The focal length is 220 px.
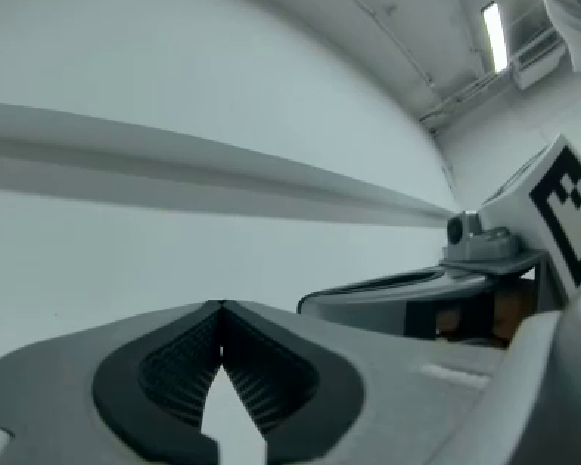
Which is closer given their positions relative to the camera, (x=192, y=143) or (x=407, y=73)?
(x=192, y=143)

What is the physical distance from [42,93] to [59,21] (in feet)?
1.137

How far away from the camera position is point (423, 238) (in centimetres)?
193.4

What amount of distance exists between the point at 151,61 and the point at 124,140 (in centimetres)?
27.6

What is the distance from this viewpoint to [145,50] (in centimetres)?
43.2

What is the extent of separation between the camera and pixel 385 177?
123.9 cm

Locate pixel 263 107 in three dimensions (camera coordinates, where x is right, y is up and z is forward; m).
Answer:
(-0.079, 0.441, 0.706)

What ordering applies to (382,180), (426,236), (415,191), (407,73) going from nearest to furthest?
1. (382,180)
2. (415,191)
3. (426,236)
4. (407,73)

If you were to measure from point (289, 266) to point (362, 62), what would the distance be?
8.342ft

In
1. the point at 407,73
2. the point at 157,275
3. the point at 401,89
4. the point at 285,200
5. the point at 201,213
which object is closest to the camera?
the point at 157,275

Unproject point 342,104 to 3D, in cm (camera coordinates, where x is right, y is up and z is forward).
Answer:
(34.7, 74.6, 122.4)

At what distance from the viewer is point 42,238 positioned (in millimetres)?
312

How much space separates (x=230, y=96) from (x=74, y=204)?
0.571 m

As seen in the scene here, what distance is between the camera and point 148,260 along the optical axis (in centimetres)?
49.0

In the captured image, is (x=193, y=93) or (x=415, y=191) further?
(x=415, y=191)

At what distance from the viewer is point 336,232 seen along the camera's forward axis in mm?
1054

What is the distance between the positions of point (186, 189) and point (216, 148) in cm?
15.9

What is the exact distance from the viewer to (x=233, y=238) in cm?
67.9

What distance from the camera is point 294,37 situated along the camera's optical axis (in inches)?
46.72

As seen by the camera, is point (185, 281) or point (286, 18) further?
point (286, 18)

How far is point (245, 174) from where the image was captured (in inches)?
29.80

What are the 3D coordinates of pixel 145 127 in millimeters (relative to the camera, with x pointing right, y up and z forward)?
(-331, 242, 404)

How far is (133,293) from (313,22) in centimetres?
242.4
